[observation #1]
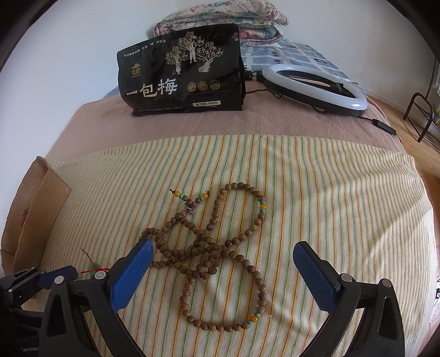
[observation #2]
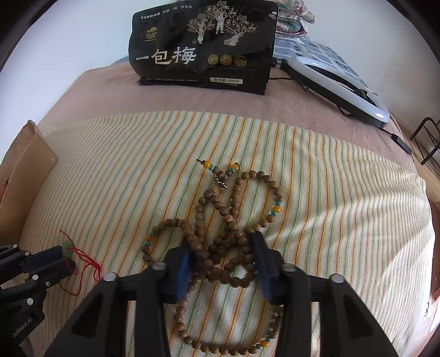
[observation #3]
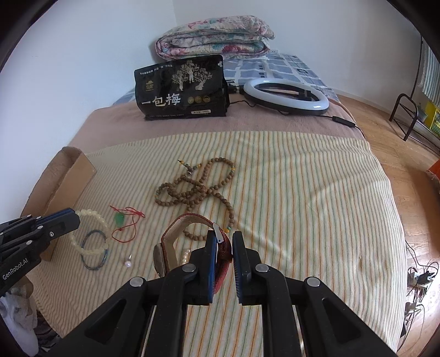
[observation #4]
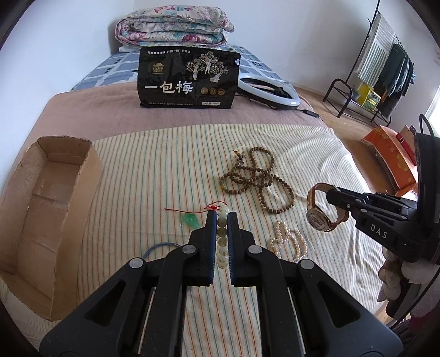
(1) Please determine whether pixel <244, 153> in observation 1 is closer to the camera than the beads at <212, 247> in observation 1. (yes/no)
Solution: No.
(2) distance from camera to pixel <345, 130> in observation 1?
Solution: Around 20.9 centimetres.
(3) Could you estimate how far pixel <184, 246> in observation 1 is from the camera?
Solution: Around 14.6 centimetres.
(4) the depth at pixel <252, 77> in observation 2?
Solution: Around 19.0 centimetres.
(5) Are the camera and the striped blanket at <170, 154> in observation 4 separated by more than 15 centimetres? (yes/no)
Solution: Yes.
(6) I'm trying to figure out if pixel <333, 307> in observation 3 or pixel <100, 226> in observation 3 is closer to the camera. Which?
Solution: Pixel <333, 307> in observation 3.
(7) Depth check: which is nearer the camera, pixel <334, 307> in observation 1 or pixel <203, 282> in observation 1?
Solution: Pixel <334, 307> in observation 1.
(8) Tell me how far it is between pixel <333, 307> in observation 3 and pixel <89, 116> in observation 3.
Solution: Around 85.4 centimetres.
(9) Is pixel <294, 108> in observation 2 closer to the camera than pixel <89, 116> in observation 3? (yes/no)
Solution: Yes.
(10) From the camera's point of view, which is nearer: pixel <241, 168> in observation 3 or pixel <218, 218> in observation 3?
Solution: Pixel <218, 218> in observation 3.
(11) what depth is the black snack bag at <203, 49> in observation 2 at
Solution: Around 17.4 centimetres.
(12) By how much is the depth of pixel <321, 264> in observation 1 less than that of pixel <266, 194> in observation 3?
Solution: 15.9 centimetres.
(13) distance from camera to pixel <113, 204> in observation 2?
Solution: Around 13.1 centimetres.
